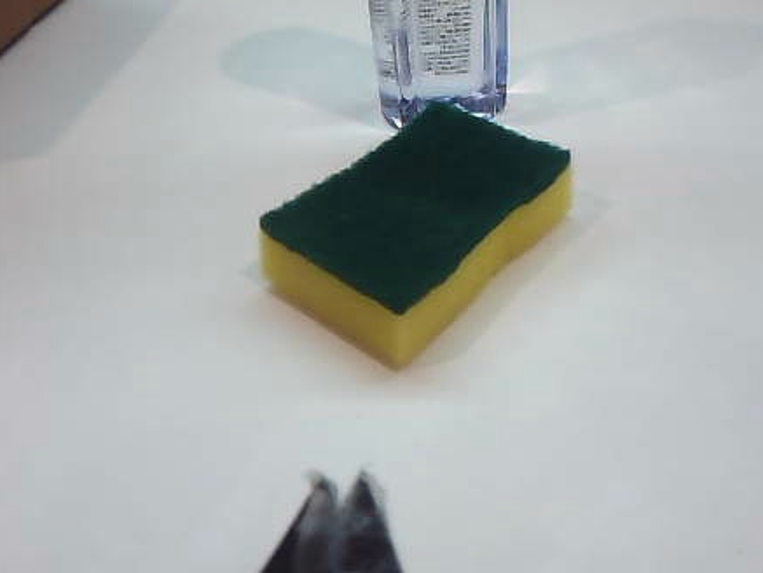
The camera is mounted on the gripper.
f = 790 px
1. How far away does the sponge at <416, 224> sit from the point where this was shot? A rough figure will do.
28 cm
2. I'm curious how long the sponge at <416, 224> is. A rough figure will do.
11 cm
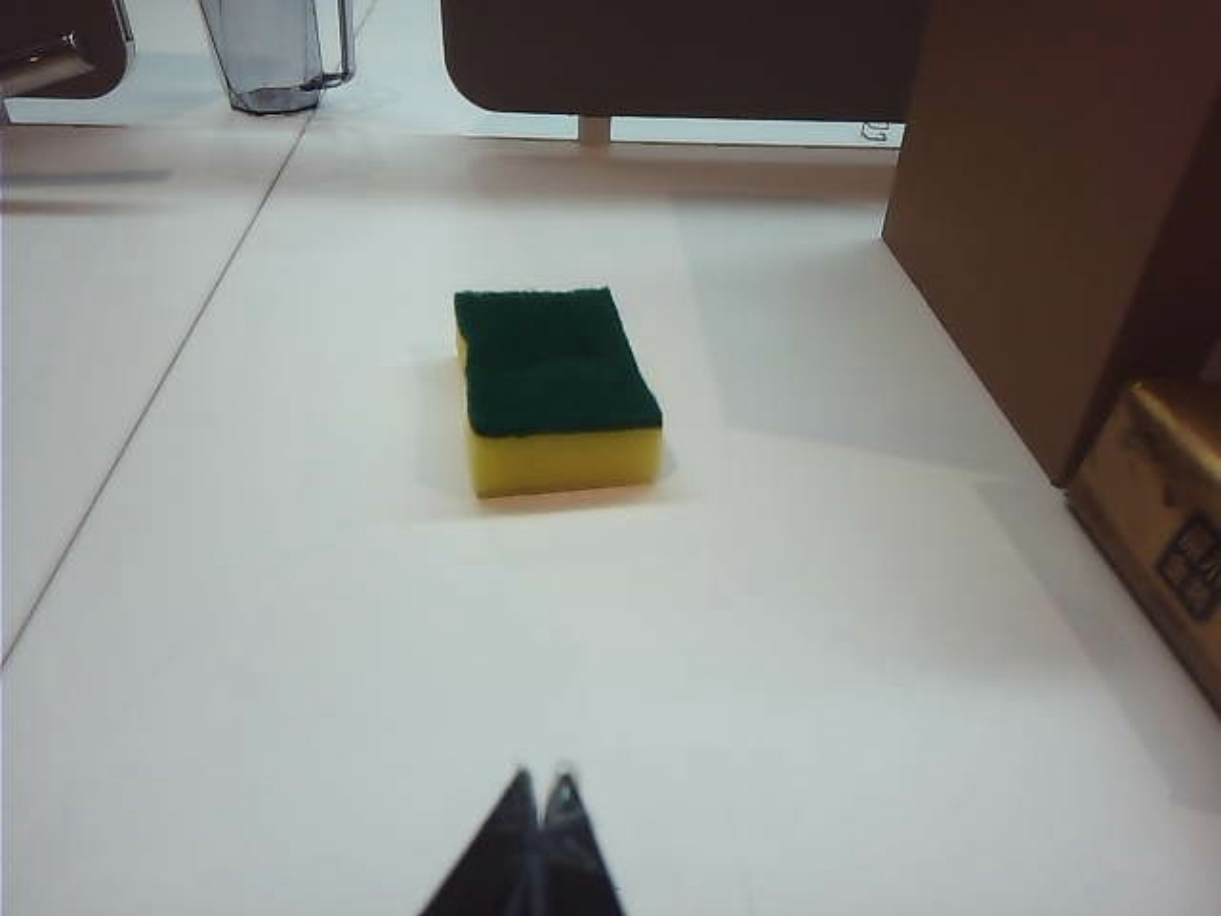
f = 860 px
3. How far away does the upright brown cardboard box at <1059, 212> sit from the point where this was shot? A rough figure will do.
33 cm
